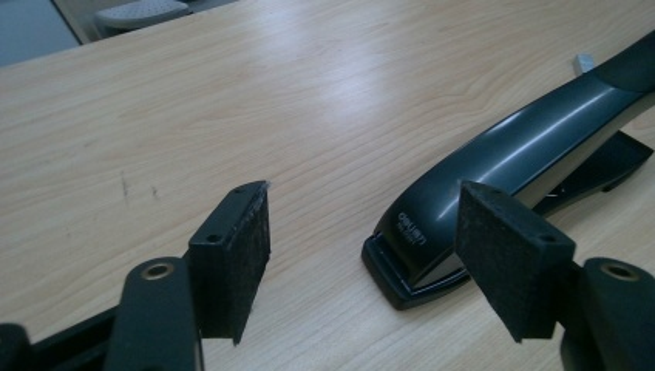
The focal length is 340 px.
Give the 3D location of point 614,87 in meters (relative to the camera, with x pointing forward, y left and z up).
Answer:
(0.169, -0.145, 0.050)

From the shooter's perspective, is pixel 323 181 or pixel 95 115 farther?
pixel 95 115

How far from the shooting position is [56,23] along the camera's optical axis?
3.567 feet

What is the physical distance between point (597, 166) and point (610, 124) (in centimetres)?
9.1

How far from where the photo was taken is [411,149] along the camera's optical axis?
28.0 centimetres

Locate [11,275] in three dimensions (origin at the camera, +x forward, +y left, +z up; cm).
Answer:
(22.3, 21.1, -6.0)

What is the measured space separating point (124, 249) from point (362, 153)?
190 millimetres

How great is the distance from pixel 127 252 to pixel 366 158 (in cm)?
18.9

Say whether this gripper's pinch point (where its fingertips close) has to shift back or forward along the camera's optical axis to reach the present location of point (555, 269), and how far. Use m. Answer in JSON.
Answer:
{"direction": "back", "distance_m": 0.047}

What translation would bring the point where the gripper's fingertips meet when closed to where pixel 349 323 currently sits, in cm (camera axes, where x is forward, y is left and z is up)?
(8.0, -0.3, -7.3)

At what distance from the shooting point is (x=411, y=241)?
0.566 ft

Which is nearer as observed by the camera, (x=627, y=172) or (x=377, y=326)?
(x=377, y=326)

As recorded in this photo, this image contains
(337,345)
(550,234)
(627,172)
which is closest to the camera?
(550,234)

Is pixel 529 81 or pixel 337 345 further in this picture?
pixel 529 81

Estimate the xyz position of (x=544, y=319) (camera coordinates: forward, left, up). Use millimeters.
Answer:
(70, -46, -28)

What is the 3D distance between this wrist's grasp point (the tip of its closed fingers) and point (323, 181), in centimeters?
15.0

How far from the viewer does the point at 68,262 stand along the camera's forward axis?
228mm

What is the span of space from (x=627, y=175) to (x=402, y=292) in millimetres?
195

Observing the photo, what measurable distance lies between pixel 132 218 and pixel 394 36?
34.0 cm

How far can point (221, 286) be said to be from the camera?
0.072 metres

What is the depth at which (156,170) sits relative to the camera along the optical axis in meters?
0.278

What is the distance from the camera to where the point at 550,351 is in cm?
17.9

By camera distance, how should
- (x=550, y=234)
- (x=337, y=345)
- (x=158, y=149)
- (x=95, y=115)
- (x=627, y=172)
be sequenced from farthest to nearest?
(x=95, y=115) > (x=158, y=149) > (x=627, y=172) > (x=337, y=345) > (x=550, y=234)

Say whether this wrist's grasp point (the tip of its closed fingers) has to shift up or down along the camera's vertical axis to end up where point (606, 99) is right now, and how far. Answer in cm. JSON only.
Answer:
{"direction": "up", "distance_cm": 5.1}

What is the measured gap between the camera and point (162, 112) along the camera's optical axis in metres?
0.327

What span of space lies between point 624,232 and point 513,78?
0.592 feet

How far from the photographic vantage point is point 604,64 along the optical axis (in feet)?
0.591
